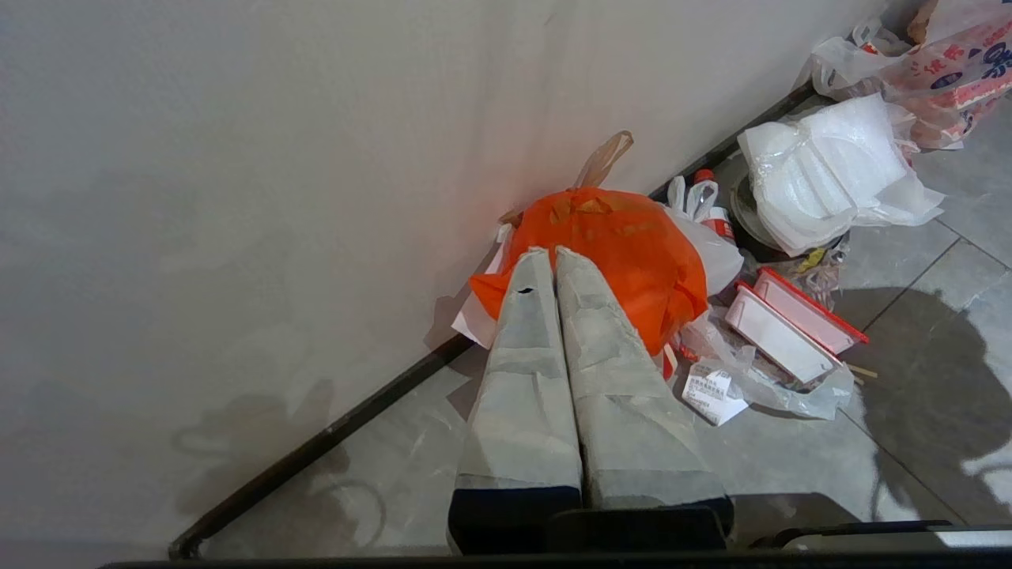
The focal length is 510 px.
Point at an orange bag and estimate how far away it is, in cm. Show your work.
Pixel: (609, 224)
Endpoints: (539, 200), (662, 345)
Span in pixels = sqrt((662 - 539)**2 + (345 - 200)**2) = 190 px
True span ~ 20.0 cm
Depth = focal length * true span / span in pixels = 510 * 20.0 / 190 = 53.7 cm
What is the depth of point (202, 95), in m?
0.282
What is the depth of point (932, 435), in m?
0.719
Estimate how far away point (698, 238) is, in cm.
66.0
